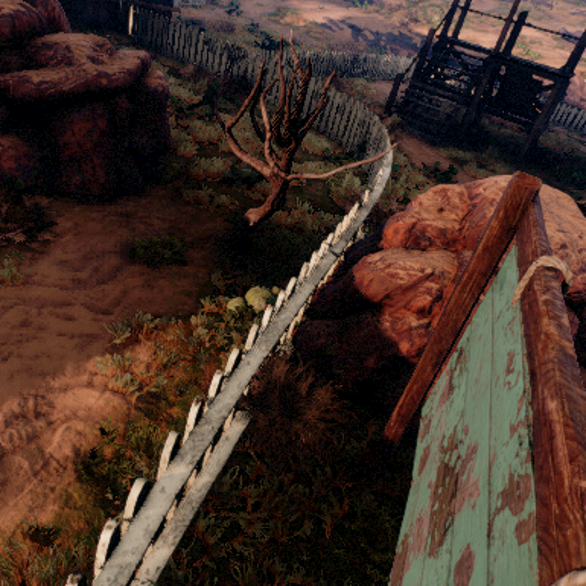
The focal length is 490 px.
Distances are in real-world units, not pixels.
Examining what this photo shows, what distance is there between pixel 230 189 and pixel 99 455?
16.4ft

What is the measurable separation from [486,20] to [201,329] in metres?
36.7

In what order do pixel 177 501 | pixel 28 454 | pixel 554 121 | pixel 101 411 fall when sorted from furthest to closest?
pixel 554 121 → pixel 101 411 → pixel 28 454 → pixel 177 501

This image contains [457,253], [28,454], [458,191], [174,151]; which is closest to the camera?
[28,454]

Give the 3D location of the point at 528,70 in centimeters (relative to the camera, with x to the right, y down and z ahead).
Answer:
(583, -554, 1208)

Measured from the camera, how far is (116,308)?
4.50 metres

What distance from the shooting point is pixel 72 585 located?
1.71 metres

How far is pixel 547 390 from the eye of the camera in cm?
124

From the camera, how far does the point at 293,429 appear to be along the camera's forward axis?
3430 millimetres

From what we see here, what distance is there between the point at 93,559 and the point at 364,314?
2.72 meters

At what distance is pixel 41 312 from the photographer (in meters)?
4.18

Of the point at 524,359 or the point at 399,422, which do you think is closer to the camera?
the point at 524,359

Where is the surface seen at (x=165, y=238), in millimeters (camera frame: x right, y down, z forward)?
(-1471, -636, 5492)

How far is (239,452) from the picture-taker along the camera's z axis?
11.7 feet

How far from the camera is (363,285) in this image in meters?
4.30

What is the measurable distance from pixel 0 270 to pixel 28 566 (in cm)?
275

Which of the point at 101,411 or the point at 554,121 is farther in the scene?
the point at 554,121

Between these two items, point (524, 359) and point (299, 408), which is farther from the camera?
point (299, 408)

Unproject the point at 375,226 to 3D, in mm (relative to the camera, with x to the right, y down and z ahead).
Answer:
(1207, -1011, 7256)

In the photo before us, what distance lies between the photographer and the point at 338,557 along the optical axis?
3116 mm

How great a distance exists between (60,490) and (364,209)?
417cm

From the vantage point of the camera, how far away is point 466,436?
71.1 inches

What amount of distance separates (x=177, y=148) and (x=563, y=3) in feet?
135
